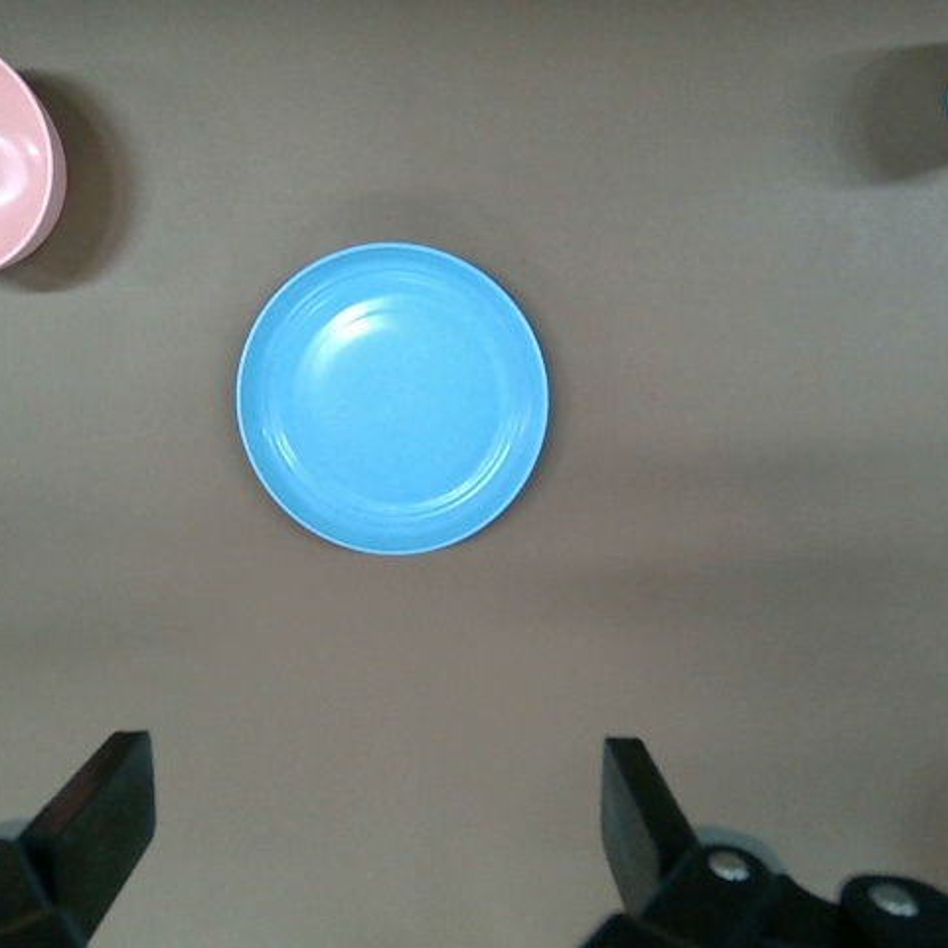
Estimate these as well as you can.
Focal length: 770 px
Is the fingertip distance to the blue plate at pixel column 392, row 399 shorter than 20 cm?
No.
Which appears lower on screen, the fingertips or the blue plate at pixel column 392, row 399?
The fingertips.
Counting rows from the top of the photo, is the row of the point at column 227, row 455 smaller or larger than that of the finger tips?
Smaller.
